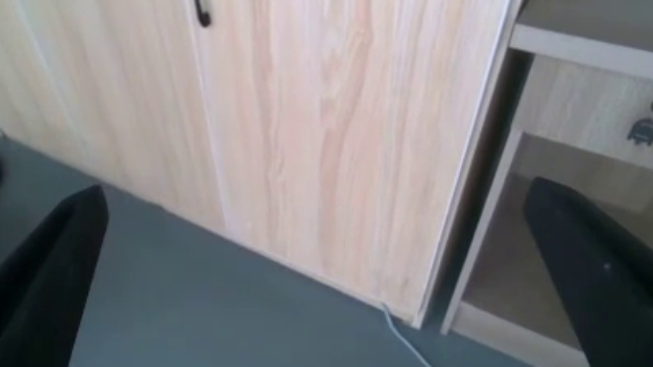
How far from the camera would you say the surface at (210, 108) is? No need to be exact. The depth at the surface at (210, 108) is 856 millimeters.
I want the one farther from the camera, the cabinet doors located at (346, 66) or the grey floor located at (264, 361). Between the grey floor located at (264, 361) and the cabinet doors located at (346, 66), the one that lies farther from the camera is the grey floor.
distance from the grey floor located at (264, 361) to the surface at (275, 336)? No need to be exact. The grey floor located at (264, 361) and the surface at (275, 336) sit about 53 millimeters from each other.
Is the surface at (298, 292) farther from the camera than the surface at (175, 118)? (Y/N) Y.
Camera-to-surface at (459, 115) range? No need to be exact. The distance between the camera and the surface at (459, 115) comes out to 682 millimeters.
